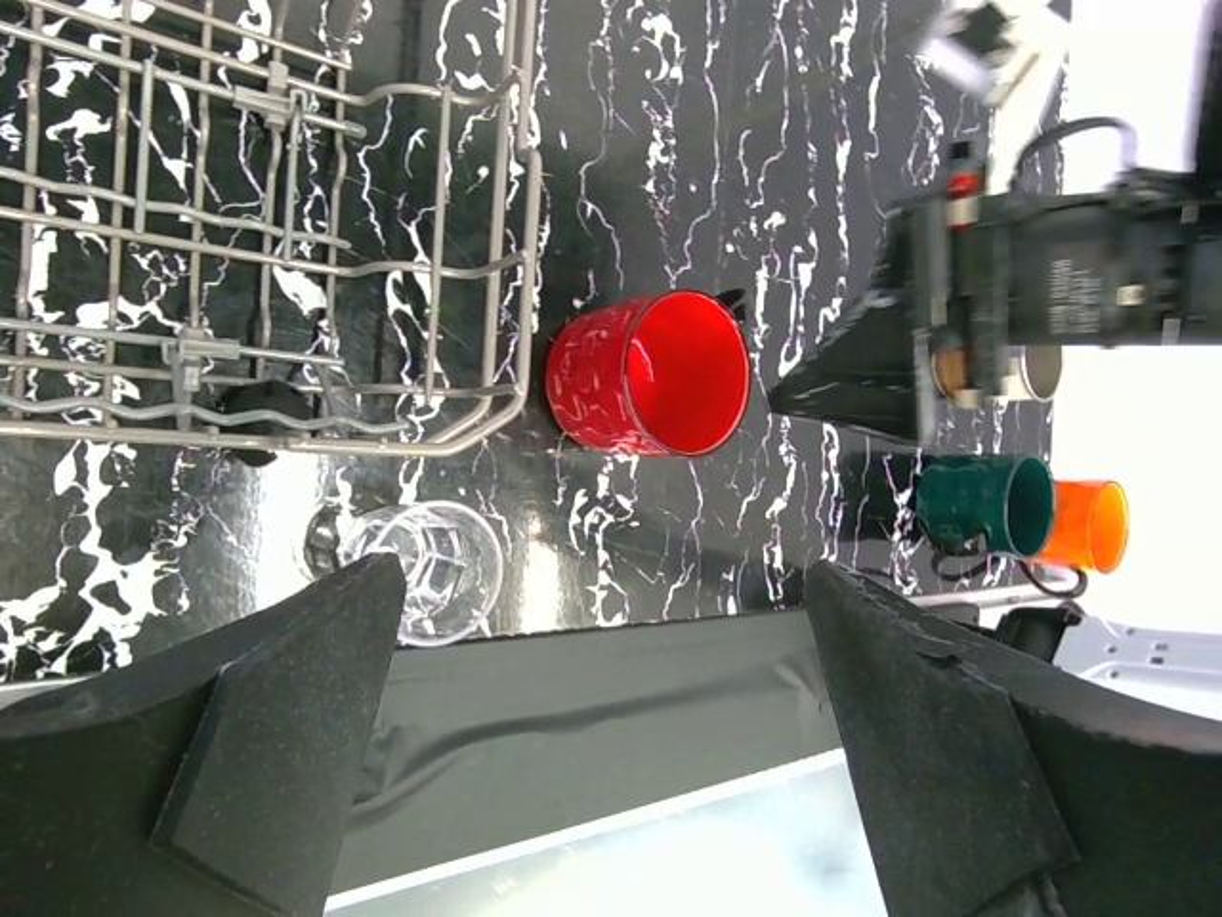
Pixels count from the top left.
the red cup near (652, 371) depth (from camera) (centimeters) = 46.5
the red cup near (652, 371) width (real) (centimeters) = 8.0
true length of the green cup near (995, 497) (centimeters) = 11.7
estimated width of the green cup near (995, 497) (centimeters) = 7.2
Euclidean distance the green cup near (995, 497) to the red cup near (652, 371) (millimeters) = 331
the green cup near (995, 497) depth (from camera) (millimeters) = 605
